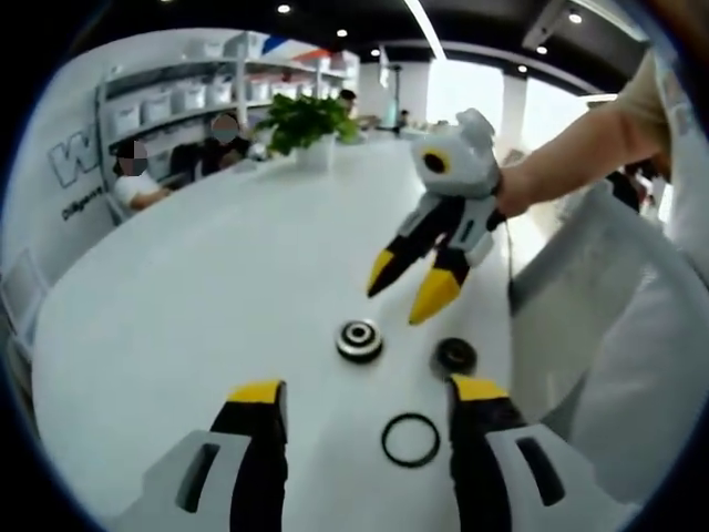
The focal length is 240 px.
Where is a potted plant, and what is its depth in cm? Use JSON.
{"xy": [305, 123], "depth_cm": 63.8}
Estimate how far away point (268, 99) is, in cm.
195.4
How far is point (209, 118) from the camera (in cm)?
172.0
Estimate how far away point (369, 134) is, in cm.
166.3
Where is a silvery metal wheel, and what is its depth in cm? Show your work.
Pixel: (359, 341)
Edge pixels: (336, 341), (382, 341)
Size in the image = 382 − 336 = 46 px
Physical size ≈ 4.0 cm
Depth = focal length × physical size ÷ size in the image = 240 × 4.0 ÷ 46 = 20.9 cm
